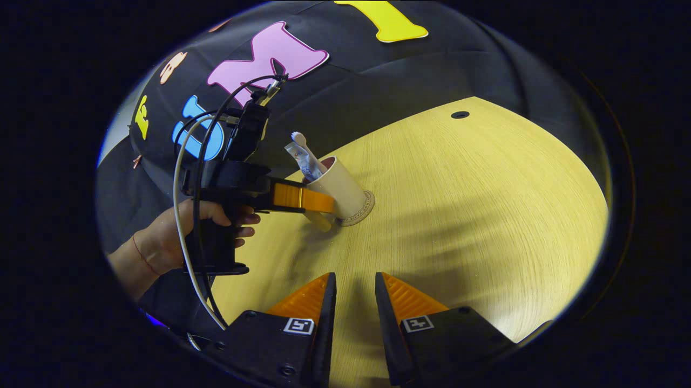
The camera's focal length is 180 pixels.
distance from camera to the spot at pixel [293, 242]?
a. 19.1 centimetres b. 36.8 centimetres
b.
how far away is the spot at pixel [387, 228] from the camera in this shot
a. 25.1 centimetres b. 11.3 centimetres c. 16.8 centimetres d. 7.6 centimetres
a.
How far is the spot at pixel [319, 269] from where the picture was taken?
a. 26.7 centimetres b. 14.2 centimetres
a.
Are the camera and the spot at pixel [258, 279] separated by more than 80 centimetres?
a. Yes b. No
b.
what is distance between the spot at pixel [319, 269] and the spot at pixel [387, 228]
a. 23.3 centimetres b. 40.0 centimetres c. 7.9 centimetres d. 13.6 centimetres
d.
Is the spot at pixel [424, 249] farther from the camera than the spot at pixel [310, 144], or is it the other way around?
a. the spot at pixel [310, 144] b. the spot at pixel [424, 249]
a.
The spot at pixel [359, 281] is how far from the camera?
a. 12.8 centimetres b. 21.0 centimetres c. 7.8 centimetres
b.
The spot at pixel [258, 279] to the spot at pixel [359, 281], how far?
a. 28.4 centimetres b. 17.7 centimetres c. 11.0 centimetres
a.
